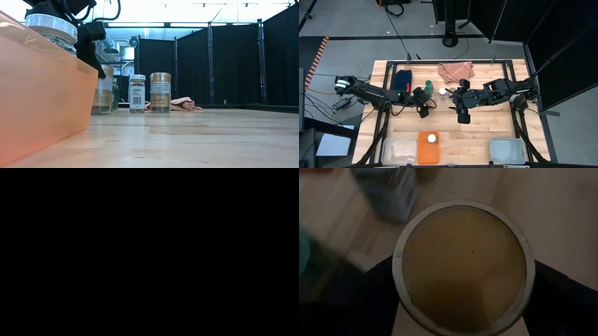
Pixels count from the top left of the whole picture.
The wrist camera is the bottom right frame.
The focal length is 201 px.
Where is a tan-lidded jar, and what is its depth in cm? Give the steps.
Pixel: (464, 266)
Opposite edges: (393, 269), (535, 269)
Size in the image = 535 - 393 = 142 px
True size ~ 5.8 cm
Depth = focal length * true size / size in the image = 201 * 5.8 / 142 = 8.2 cm
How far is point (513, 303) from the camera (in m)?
0.08
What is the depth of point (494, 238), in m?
0.09
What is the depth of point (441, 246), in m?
0.09
